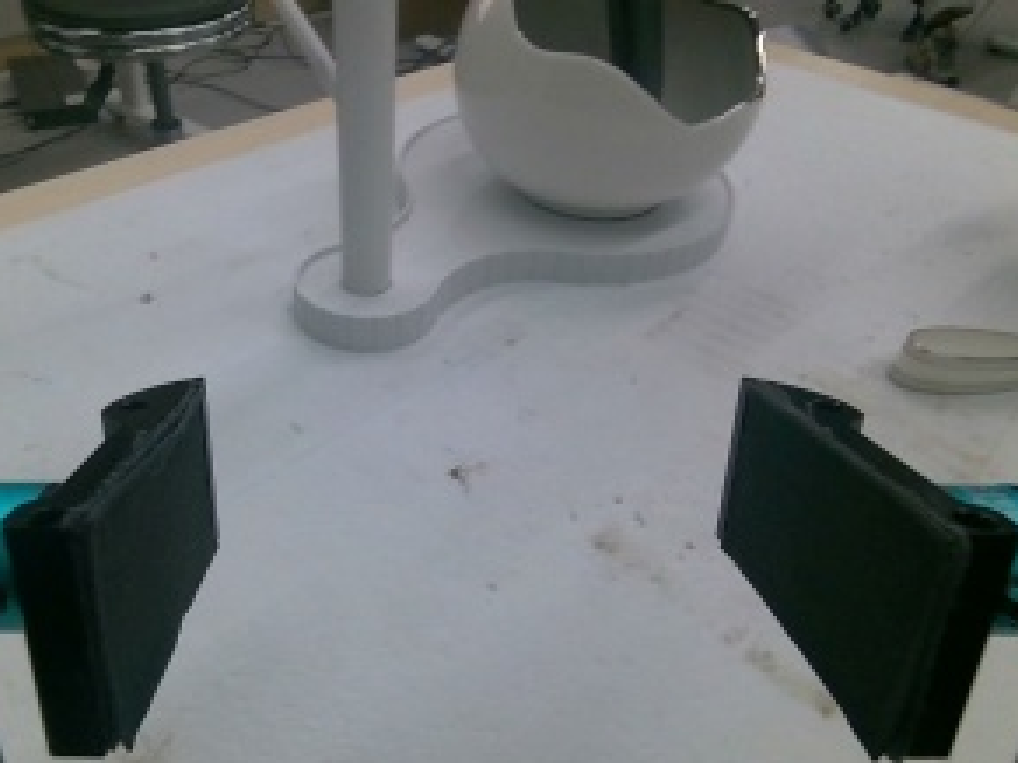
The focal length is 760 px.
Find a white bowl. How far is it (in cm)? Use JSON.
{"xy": [599, 148], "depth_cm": 30.0}
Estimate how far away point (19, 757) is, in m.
0.176
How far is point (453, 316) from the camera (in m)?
0.311
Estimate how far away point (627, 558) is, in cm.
22.6
